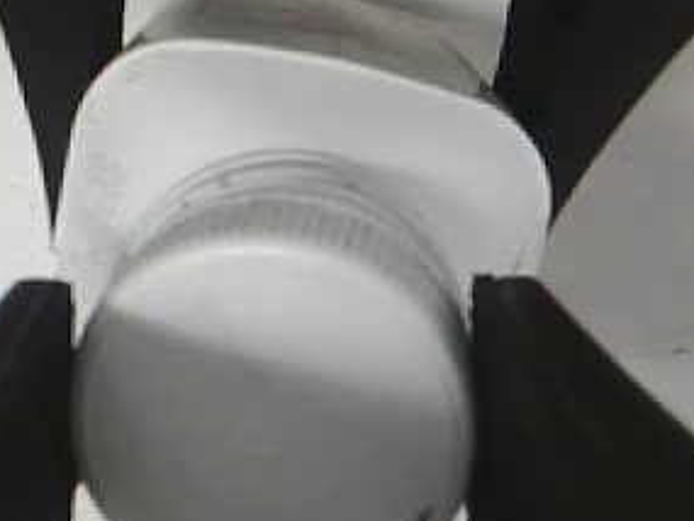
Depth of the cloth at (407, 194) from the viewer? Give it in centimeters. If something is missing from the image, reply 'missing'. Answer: missing
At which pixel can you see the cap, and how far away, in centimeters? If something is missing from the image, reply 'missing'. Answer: (269, 437), 11.0 centimetres
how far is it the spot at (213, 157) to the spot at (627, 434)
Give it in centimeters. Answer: 6.0
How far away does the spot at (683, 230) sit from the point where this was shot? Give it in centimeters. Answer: 23.5
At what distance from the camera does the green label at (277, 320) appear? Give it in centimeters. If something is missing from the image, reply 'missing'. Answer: missing
